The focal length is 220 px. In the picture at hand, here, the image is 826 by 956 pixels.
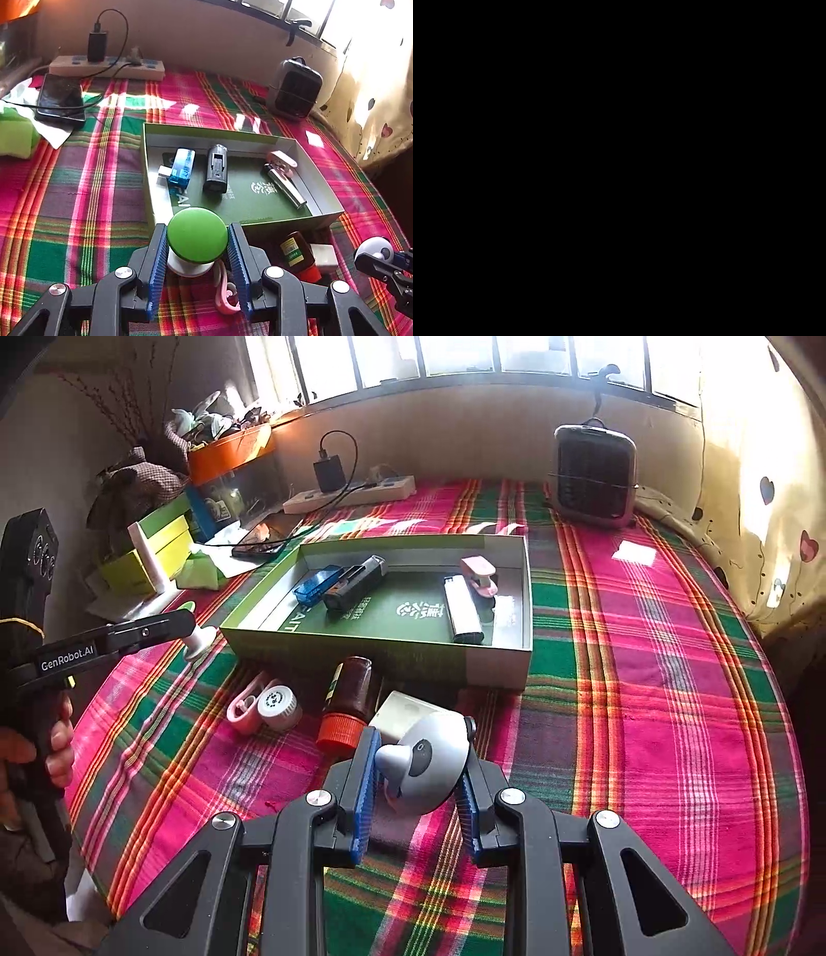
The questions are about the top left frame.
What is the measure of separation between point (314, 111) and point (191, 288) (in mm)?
604

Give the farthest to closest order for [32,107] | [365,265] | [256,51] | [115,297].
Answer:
1. [256,51]
2. [32,107]
3. [365,265]
4. [115,297]

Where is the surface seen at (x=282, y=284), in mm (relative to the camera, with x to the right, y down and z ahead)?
(28, 42, 71)

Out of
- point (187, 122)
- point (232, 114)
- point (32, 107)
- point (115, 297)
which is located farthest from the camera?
point (232, 114)

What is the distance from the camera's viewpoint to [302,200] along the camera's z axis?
279 millimetres

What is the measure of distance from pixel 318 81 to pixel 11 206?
58.6cm

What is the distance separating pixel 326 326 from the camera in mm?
57

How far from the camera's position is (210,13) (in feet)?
1.579

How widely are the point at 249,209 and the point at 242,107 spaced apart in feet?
0.930

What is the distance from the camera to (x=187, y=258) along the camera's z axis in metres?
0.105

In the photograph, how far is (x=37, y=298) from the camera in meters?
0.116

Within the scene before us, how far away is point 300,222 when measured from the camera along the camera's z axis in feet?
0.734

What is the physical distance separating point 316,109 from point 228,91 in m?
0.309

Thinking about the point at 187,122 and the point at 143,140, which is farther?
the point at 187,122

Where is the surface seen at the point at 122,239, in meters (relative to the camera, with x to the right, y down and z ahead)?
(-0.075, 0.064, 0.184)

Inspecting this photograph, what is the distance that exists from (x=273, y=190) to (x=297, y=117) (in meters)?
0.287

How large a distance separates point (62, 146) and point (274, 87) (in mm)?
435

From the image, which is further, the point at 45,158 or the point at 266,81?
the point at 266,81

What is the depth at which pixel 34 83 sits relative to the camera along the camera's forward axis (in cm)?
33.4

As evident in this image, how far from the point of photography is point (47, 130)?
0.220m

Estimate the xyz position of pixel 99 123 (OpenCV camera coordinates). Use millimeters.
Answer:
(-154, -65, 292)

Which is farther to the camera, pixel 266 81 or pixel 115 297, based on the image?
pixel 266 81

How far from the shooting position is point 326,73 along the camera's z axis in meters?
0.633
